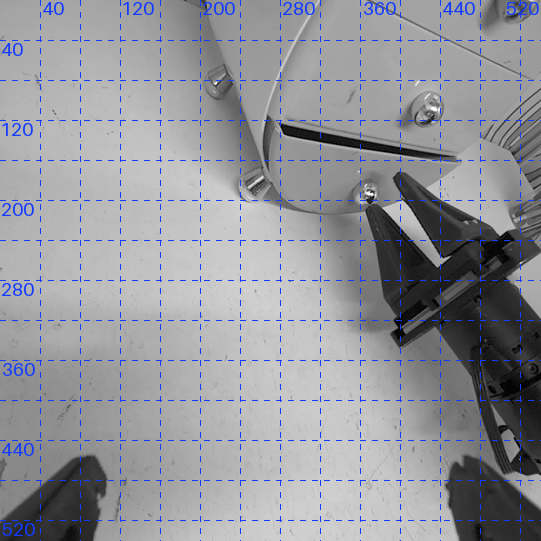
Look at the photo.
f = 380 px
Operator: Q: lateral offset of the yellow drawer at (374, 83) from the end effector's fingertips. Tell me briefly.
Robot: For the yellow drawer at (374, 83): 63 mm to the right.
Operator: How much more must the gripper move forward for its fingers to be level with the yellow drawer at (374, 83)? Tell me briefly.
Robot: 197 mm more.
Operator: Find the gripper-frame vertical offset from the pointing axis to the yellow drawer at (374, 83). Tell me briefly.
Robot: You need 77 mm up.
